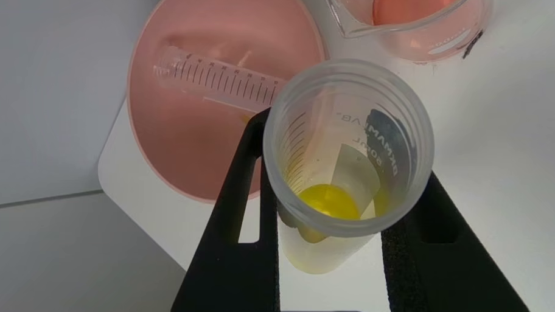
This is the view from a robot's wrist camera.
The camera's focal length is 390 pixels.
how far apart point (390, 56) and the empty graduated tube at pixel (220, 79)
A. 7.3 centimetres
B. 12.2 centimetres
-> B
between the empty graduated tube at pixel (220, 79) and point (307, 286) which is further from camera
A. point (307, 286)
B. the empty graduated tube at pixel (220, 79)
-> A
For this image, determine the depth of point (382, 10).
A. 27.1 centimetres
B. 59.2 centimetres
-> A
